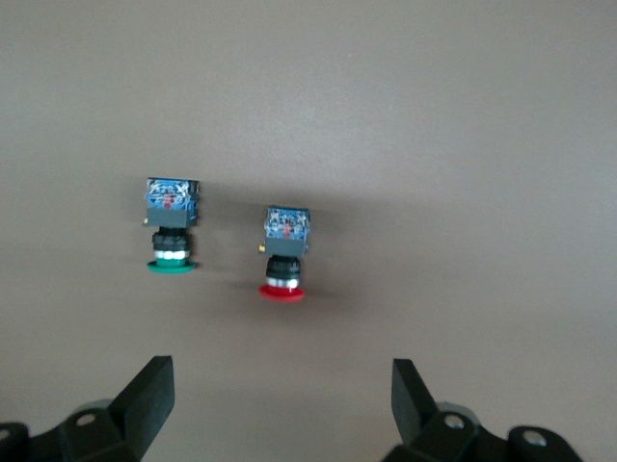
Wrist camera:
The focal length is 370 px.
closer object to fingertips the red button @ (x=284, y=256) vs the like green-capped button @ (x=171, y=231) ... The red button.
